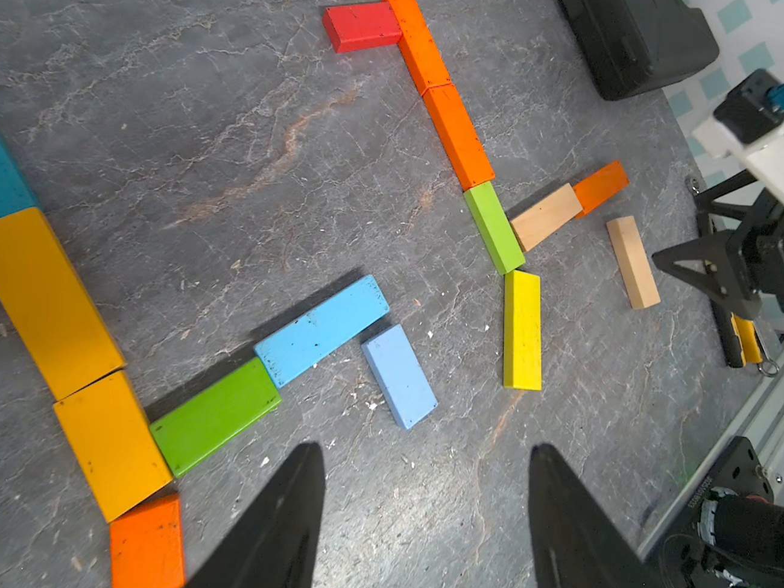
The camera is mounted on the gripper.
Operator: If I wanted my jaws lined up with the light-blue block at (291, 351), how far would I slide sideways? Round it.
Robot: 8 centimeters to the left
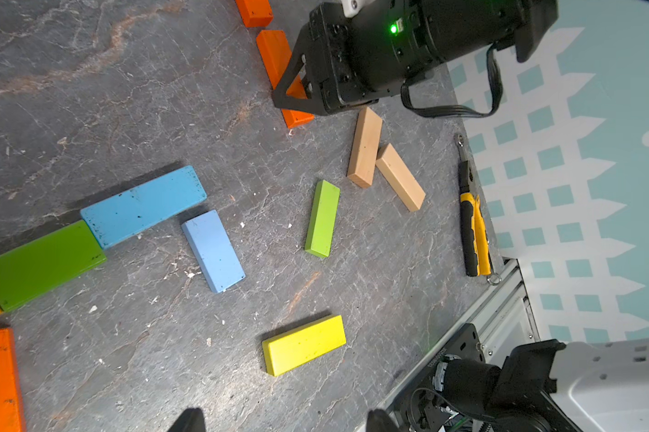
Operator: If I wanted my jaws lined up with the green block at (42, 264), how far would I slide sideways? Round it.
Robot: 15 centimeters to the left
